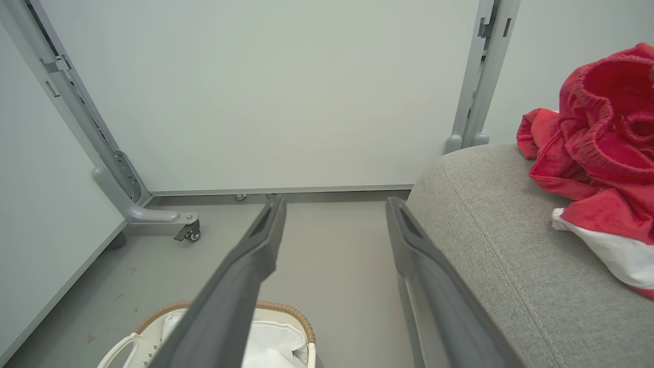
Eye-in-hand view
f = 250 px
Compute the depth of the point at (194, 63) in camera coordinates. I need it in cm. 59.6
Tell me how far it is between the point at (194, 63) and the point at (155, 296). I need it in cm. 58.6
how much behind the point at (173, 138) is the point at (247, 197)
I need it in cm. 19.6
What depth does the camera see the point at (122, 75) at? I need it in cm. 61.6
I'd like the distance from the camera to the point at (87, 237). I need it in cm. 61.1
